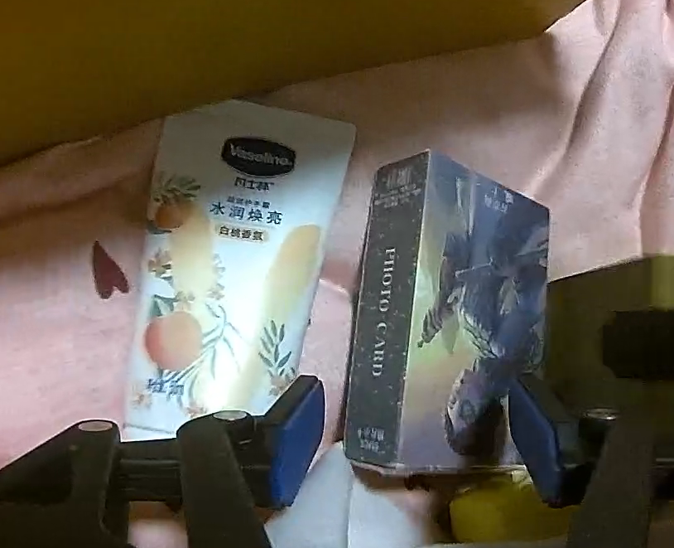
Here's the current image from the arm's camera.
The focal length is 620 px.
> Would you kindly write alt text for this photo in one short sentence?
A white Vaseline tube and a photo card box lie on pink fabric in front of a robot gripper.
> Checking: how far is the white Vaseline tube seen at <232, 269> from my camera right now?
15.6cm
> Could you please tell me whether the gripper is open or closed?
It is open.
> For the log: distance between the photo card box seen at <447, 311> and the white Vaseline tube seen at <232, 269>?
5.6cm
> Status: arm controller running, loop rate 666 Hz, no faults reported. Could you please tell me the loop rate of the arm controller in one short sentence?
The arm controller's loop rate is 666 Hz.
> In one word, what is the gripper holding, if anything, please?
Nothing
